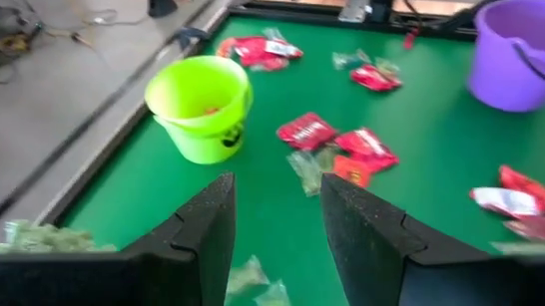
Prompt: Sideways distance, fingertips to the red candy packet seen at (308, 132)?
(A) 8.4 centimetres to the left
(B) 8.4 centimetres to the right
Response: B

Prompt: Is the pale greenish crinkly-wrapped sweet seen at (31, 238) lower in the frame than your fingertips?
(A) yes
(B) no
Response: A

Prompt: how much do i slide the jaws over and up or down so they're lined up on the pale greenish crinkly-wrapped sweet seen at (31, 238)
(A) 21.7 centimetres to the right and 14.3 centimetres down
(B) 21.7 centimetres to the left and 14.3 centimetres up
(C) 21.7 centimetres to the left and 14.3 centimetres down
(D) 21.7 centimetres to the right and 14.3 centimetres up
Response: C

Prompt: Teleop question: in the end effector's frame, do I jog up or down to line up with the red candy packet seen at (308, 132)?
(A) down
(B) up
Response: A

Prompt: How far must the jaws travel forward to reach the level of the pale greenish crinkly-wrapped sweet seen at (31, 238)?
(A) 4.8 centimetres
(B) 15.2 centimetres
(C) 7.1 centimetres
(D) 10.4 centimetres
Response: B

